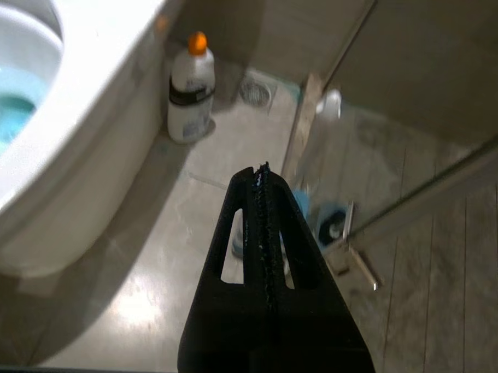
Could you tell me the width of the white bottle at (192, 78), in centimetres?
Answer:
Roughly 8.9 centimetres.
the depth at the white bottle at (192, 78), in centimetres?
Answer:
Roughly 62.9 centimetres.
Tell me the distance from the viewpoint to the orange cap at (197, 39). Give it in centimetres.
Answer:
Roughly 58.7 centimetres.
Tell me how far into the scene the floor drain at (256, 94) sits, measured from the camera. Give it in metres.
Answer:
Roughly 0.908 metres.
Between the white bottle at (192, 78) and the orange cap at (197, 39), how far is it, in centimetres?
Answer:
Roughly 6.8 centimetres.
